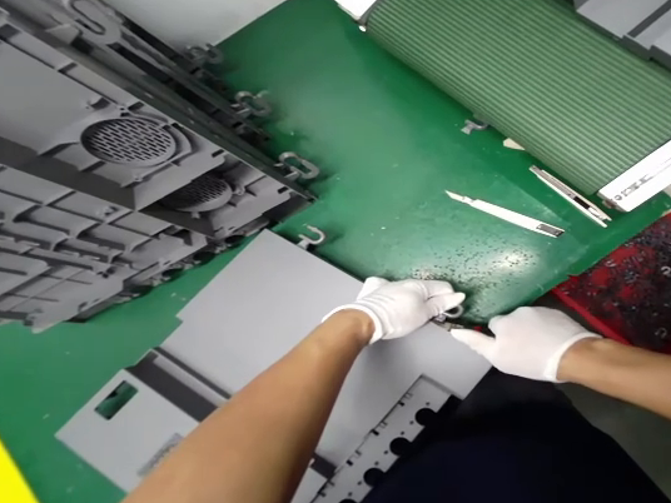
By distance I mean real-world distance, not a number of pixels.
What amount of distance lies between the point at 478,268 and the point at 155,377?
0.45 m

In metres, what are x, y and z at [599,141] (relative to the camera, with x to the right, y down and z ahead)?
(0.276, -0.155, 0.358)

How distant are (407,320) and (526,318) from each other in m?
0.12

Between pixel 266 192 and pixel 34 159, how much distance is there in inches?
7.79

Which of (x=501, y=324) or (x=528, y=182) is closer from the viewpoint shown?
(x=501, y=324)

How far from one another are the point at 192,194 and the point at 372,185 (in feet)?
0.70

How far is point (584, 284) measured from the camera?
1.11 m

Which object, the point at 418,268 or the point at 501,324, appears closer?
the point at 501,324

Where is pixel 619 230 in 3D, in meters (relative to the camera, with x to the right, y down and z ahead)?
(0.351, -0.031, 0.427)

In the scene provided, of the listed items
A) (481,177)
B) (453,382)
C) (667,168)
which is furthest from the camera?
(481,177)

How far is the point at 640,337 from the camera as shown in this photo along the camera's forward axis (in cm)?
104.5

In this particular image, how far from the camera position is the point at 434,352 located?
0.46 metres

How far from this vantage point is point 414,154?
547 mm

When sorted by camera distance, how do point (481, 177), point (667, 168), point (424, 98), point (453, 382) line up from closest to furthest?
1. point (667, 168)
2. point (453, 382)
3. point (481, 177)
4. point (424, 98)

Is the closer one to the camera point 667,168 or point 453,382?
point 667,168

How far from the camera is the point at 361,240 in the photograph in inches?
22.09

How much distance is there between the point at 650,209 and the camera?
41.3 centimetres

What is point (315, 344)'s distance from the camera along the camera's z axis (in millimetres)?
355

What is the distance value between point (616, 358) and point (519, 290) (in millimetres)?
174

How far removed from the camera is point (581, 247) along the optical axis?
1.465 feet

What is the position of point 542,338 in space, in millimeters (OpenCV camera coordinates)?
(197, 116, 362)

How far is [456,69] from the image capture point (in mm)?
432

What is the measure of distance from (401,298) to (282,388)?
0.489 feet
